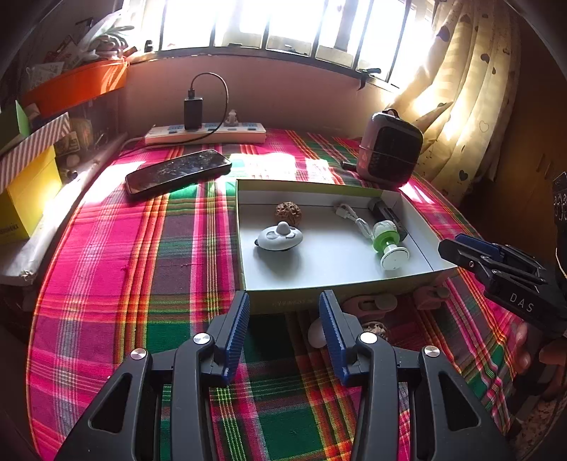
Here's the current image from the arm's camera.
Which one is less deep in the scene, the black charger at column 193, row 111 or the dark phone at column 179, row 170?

dark phone

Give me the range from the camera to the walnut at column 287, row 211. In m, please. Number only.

0.227

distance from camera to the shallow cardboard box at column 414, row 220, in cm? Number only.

26.7

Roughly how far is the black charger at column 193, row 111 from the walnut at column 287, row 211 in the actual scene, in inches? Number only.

12.5

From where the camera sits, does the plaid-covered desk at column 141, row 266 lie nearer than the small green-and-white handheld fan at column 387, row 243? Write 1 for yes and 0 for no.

1

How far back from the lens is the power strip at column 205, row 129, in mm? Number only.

384

